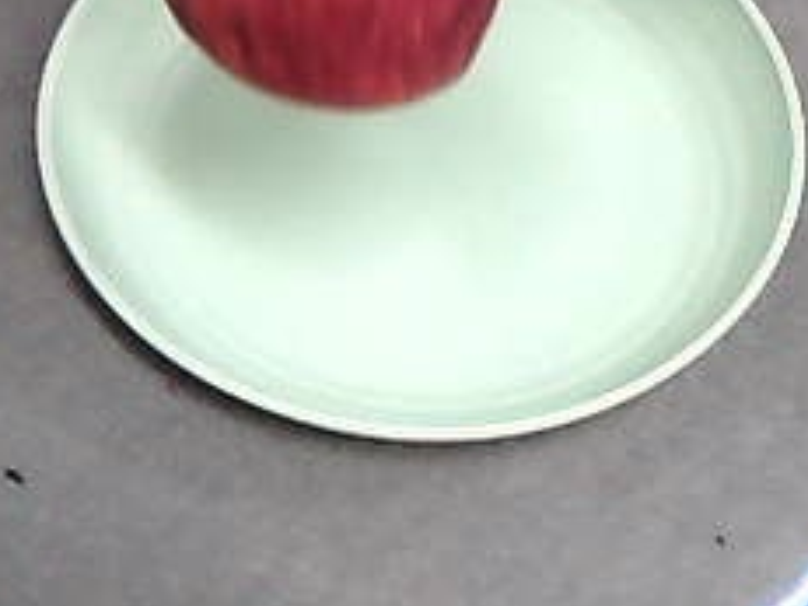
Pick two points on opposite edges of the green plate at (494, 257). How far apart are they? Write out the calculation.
Physical size ≈ 19.6 cm
Edges: (52, 213), (804, 136)
Apparent size = √((804 − 52)² + (213 − 136)²) = 756 px
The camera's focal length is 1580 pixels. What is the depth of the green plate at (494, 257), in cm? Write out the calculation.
Depth = focal length × physical size / apparent size = 1580 × 19.6 / 756 = 41.0 cm
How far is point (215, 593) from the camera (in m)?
0.375
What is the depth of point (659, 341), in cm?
40.9
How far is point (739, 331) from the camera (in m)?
0.423
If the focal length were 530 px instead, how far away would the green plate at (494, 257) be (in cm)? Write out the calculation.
Depth = focal length × physical size / apparent size = 530 × 19.6 / 756 = 13.7 cm
